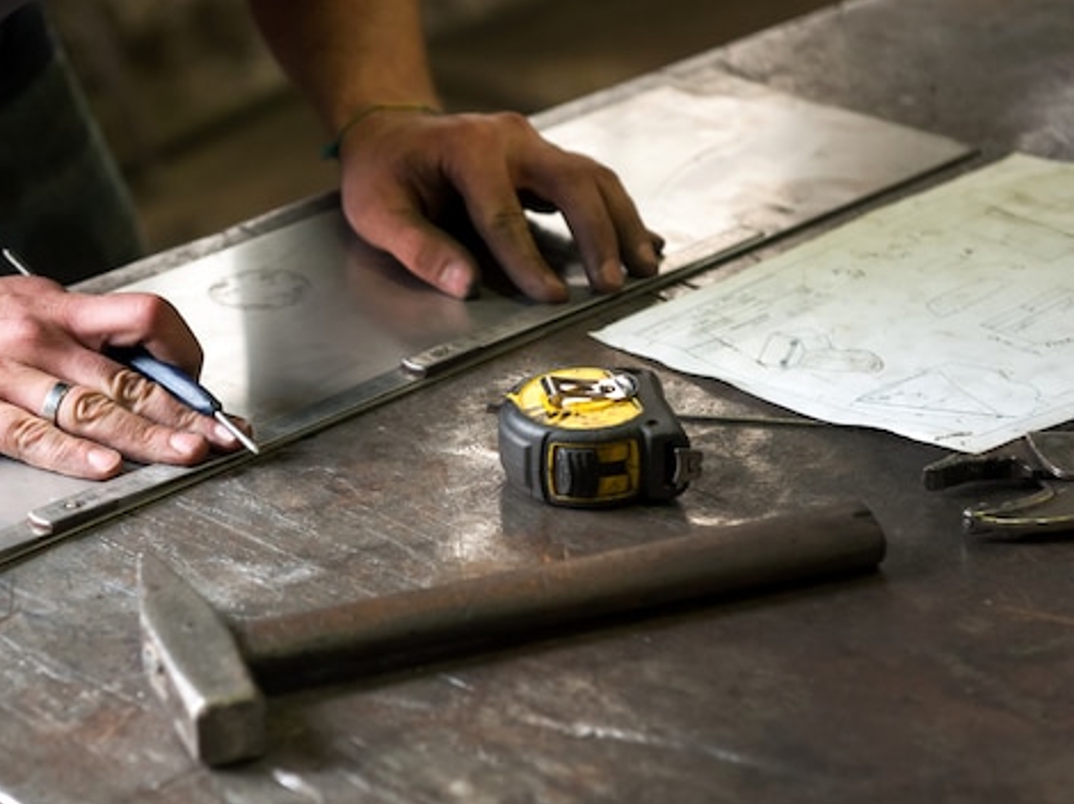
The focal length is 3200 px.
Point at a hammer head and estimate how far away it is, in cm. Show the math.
Location: (197, 670)
Endpoints: (145, 558), (241, 759)
Size in pixels = √((241 − 145)² + (759 − 558)²) = 223 px
Actual size ≈ 8.0 cm
Depth = focal length × actual size / size in pixels = 3200 × 8.0 / 223 = 114.8 cm
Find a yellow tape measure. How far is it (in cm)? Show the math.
Location: (595, 439)
Endpoints: (499, 423), (700, 455)
Size in pixels = √((700 − 499)² + (455 − 423)²) = 204 px
Actual size ≈ 8.2 cm
Depth = focal length × actual size / size in pixels = 3200 × 8.2 / 204 = 128.6 cm
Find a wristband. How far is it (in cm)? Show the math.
Location: (369, 113)
Endpoints: (321, 149), (426, 103)
Size in pixels = √((426 − 321)² + (149 − 103)²) = 115 px
Actual size ≈ 5.9 cm
Depth = focal length × actual size / size in pixels = 3200 × 5.9 / 115 = 164.2 cm
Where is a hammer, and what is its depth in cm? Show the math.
Location: (462, 615)
Endpoints: (154, 677), (880, 533)
Size in pixels = √((880 − 154)² + (677 − 533)²) = 740 px
Actual size ≈ 27.6 cm
Depth = focal length × actual size / size in pixels = 3200 × 27.6 / 740 = 119.4 cm
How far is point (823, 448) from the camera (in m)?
1.34
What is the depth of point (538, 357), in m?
1.44
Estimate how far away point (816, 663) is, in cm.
118.8
